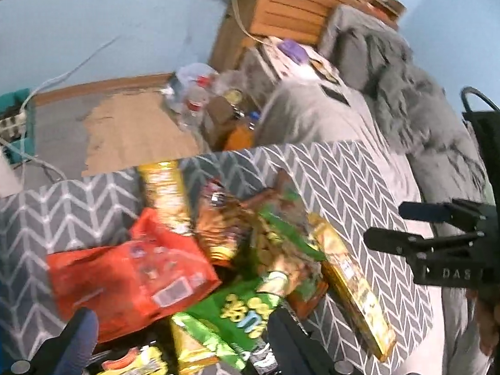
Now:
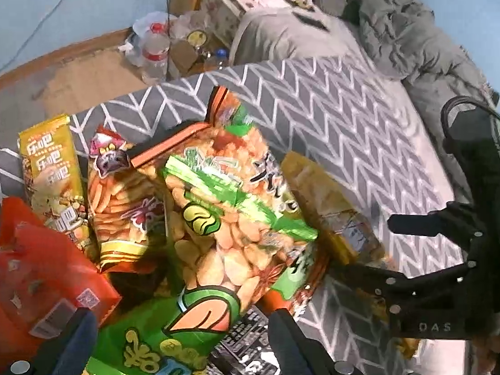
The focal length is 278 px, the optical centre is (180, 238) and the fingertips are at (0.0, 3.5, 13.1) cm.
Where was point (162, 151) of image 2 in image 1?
[253, 201]
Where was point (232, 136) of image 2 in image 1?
[289, 200]
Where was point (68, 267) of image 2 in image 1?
[192, 257]
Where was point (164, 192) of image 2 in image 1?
[255, 223]
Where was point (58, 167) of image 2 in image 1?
[174, 196]
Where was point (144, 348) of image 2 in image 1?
[239, 303]
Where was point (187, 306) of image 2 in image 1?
[267, 279]
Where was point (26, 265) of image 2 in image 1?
[168, 250]
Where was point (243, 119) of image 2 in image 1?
[294, 191]
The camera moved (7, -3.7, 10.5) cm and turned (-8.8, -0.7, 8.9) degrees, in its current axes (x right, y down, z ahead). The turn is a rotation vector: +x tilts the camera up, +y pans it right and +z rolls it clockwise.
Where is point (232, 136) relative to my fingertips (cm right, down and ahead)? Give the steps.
In image 1: (289, 200)
Lens distortion: too large to triangulate
Estimated depth ≈ 13.5 cm
Right of the camera ≈ 2.7 cm
Down from the camera ≈ -5.2 cm
Offset = (right, down, depth) − fingertips = (2.7, -5.2, 13.5) − (0.0, 3.5, 13.1) = (2.7, -8.7, 0.4) cm
Would the fingertips close on that exact spot? no
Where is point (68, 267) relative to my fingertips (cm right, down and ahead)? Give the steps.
In image 1: (192, 257)
Lens distortion: small
Without the rotation = (192, 257) rotated by (8.8, 0.7, -8.9) degrees = (195, 212)
Parallax in x = 195 − 68 = 127 px
Pixels from centre = 195 − 180 = 15 px
Depth = (focal length × move right − pixels from centre × move ahead) / parallax = (278 × 7 − 15 × 10.5) / 127 = (1946 − 157.5) / 127 = 1788.5 / 127 = 14.1 cm
Right of the camera ≈ -6.0 cm
Down from the camera ≈ 1.6 cm
Offset = (right, down, depth) − fingertips = (-6.0, 1.6, 14.1) − (0.0, 3.5, 13.1) = (-6.0, -1.9, 1.0) cm
Would the fingertips close on that exact spot? no
